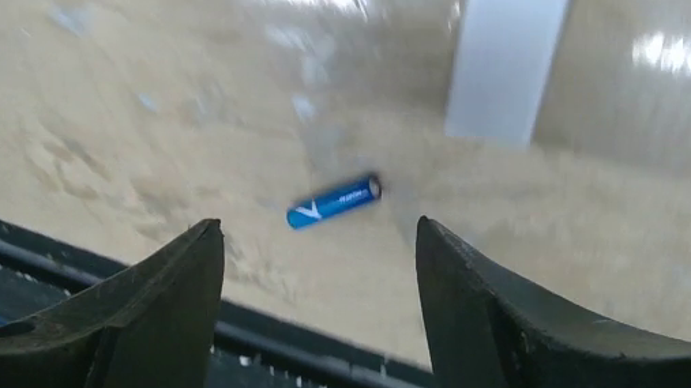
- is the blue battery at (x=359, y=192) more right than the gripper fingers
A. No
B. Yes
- B. Yes
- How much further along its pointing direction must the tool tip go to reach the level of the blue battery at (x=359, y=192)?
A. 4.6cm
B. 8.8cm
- A. 4.6cm
